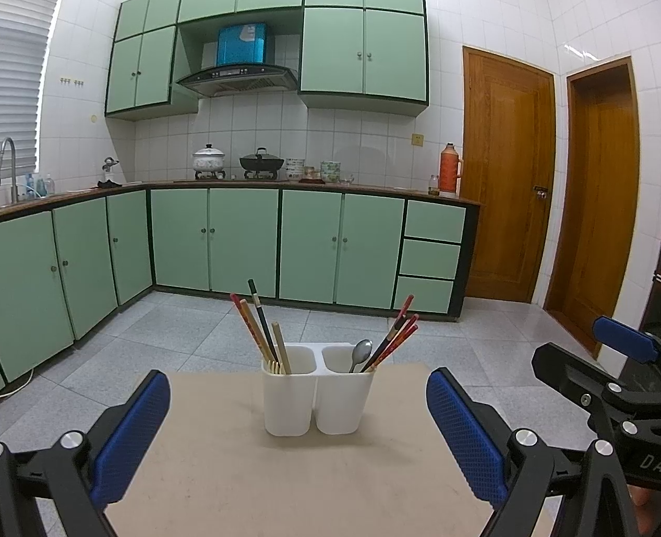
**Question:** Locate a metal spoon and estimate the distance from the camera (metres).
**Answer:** (361, 353), 0.44 meters

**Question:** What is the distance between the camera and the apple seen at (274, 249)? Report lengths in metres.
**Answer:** Can't see any apple.

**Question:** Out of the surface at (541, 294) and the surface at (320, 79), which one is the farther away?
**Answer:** The surface at (541, 294).

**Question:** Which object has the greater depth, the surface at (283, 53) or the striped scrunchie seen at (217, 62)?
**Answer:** Can't see any striped scrunchie.

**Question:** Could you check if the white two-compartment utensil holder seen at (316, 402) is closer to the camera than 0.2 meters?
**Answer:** No.

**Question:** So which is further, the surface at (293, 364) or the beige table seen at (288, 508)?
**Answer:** The surface at (293, 364).

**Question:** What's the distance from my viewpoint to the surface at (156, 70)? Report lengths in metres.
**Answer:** 1.69 meters.

